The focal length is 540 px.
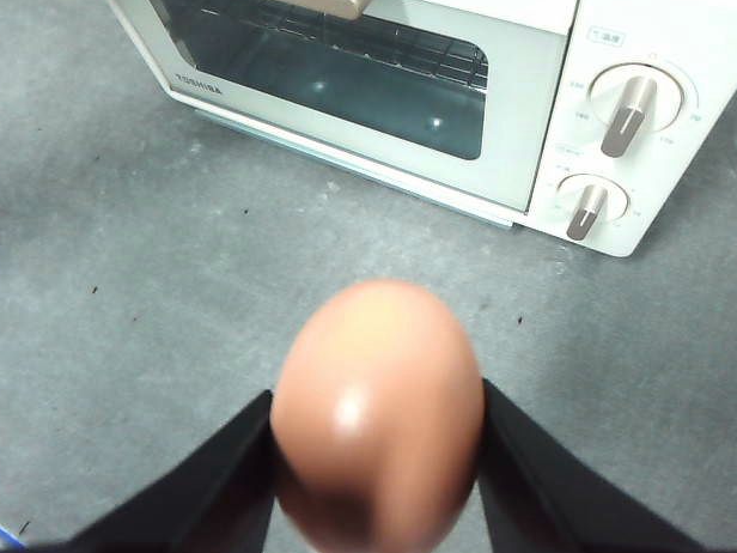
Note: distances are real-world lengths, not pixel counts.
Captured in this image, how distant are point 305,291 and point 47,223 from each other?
0.729ft

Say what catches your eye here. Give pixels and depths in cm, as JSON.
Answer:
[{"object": "egg", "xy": [377, 415], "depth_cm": 8.6}]

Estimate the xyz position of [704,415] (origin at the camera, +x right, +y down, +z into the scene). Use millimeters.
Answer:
(194, 81, 312)

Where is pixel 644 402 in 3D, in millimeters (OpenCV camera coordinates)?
(163, 75, 320)

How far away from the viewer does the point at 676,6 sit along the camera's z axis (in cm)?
18.5

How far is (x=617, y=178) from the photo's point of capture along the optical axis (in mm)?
270

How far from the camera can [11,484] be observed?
1.127ft

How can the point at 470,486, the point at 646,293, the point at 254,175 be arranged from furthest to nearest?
the point at 254,175 → the point at 646,293 → the point at 470,486

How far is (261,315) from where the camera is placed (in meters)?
0.374

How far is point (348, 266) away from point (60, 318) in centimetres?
21.0

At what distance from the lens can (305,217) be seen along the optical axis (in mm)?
404

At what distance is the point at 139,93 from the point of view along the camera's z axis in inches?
18.87

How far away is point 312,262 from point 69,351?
0.585 feet

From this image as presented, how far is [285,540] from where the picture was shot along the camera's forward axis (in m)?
0.311

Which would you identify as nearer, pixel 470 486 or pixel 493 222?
pixel 470 486

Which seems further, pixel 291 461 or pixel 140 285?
pixel 140 285

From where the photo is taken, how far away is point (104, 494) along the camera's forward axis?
1.096 feet

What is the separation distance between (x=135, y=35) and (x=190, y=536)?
388mm
